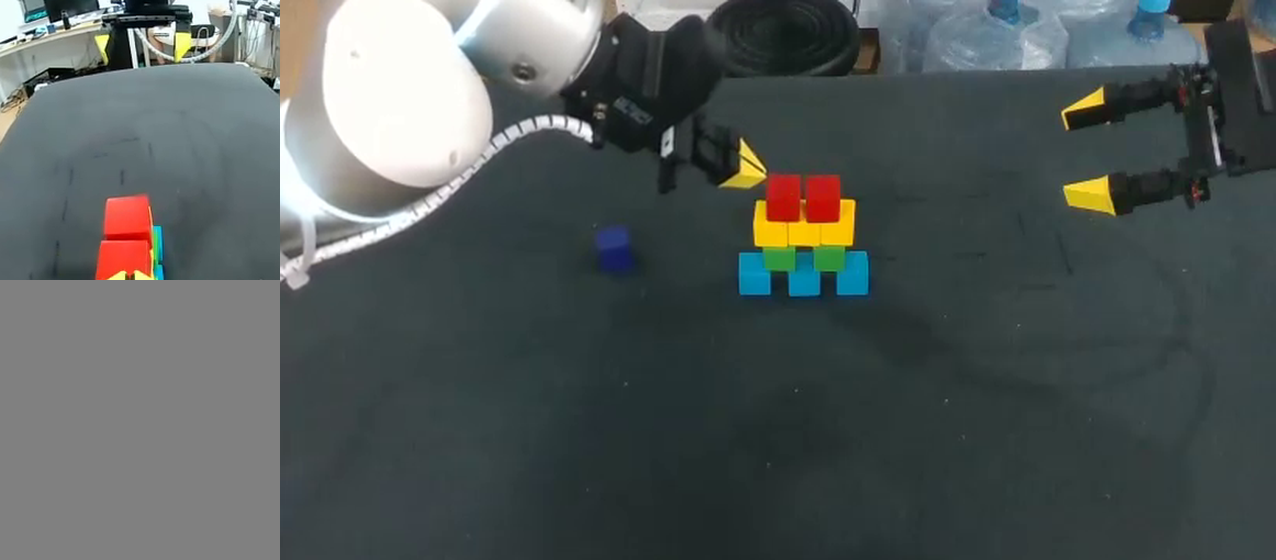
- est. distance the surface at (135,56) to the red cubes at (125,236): 246 cm
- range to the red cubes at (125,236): 14 cm
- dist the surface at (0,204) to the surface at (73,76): 253 cm
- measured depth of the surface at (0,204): 33 cm
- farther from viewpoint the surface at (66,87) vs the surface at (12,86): the surface at (12,86)
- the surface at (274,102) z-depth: 49 cm
